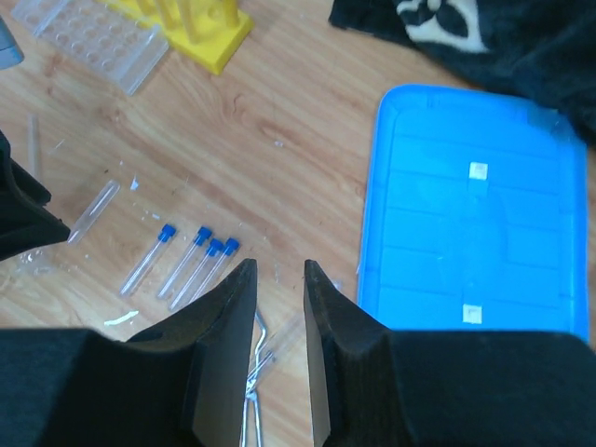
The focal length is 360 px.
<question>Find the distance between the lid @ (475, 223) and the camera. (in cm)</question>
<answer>39.1 cm, roughly.</answer>
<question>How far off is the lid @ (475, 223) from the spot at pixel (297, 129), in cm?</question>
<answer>It comes to 22.0 cm.</answer>
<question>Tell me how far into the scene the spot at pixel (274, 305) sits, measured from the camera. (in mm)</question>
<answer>Depth: 370 mm.</answer>
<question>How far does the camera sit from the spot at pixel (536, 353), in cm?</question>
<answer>About 3.2 cm from the camera.</answer>
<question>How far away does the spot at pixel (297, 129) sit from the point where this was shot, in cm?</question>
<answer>Approximately 40.5 cm.</answer>
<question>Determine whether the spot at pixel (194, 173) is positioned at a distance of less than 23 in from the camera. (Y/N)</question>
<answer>Y</answer>
